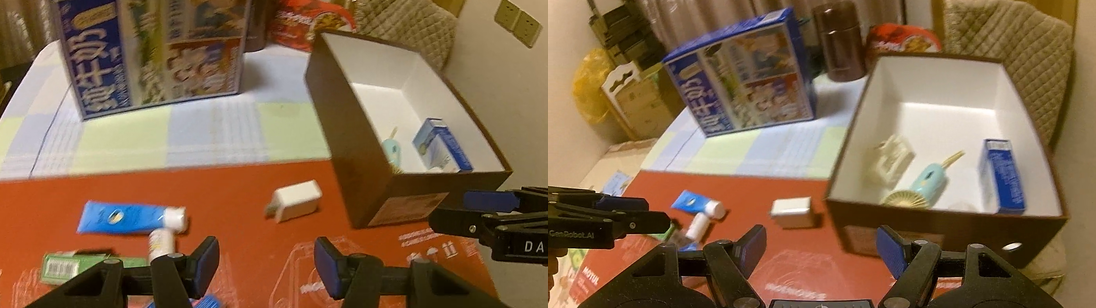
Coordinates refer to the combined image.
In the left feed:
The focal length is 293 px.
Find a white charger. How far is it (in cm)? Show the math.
Location: (295, 200)
Endpoints: (265, 209), (322, 194)
Span in the image = sqrt((322 - 265)^2 + (209 - 194)^2) = 59 px
Actual span: about 7.0 cm
Depth = focal length * actual span / span in the image = 293 * 7.0 / 59 = 34.8 cm
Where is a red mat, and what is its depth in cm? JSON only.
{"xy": [236, 192], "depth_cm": 37.7}
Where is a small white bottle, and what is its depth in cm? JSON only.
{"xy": [160, 243], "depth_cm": 28.8}
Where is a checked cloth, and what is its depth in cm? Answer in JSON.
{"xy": [196, 134], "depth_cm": 42.8}
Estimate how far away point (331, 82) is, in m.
0.42
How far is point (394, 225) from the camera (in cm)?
37.7
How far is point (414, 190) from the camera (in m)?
0.31
